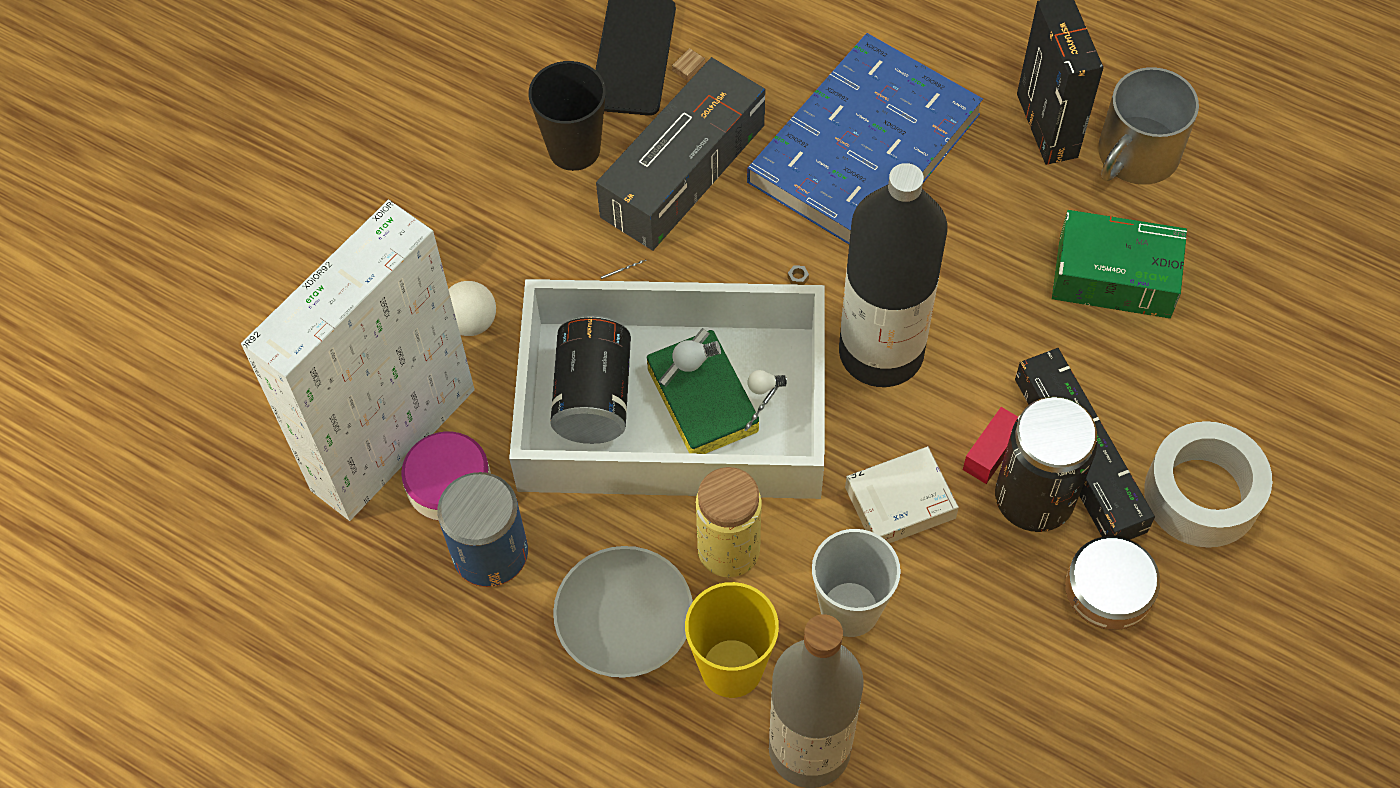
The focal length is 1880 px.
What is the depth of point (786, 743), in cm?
162.3
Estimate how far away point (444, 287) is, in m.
1.724
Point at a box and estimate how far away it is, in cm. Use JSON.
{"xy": [1120, 264], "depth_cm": 190.7}
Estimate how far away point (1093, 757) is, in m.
1.721
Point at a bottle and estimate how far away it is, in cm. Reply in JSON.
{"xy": [814, 706], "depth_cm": 153.4}
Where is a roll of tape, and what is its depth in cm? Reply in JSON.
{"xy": [1222, 453], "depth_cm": 183.6}
